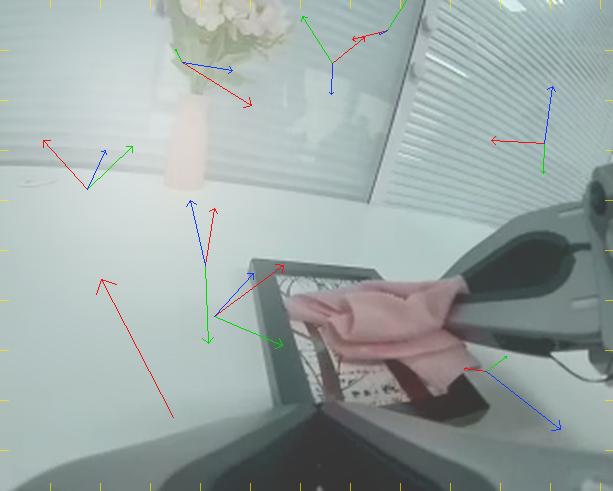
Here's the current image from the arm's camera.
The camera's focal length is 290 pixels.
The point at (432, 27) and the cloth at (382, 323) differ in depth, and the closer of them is the cloth at (382, 323).
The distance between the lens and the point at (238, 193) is 0.41m.
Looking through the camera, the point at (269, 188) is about 0.52m away.
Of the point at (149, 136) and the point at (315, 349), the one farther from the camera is the point at (149, 136).
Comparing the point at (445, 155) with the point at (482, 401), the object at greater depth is the point at (445, 155).
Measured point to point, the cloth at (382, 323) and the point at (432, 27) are 0.57m apart.
